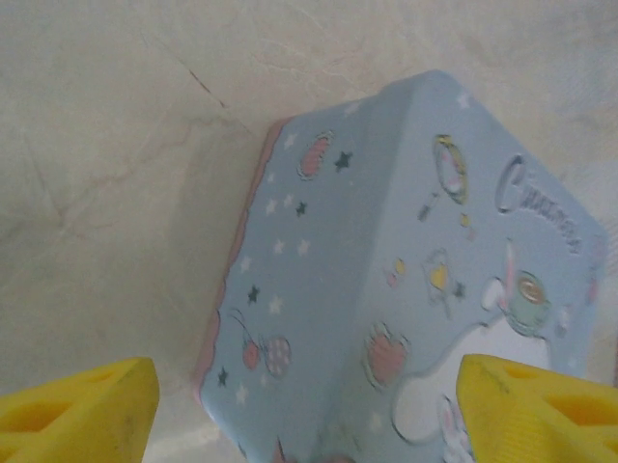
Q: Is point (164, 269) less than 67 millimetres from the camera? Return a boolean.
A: false
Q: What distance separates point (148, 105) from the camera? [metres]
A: 0.128 metres or so.
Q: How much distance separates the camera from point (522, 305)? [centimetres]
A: It's 14.2 centimetres away.
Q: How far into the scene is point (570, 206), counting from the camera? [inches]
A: Its depth is about 6.3 inches.
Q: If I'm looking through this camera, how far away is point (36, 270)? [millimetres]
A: Estimated at 113 millimetres.
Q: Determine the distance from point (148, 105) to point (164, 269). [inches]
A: About 2.3 inches.
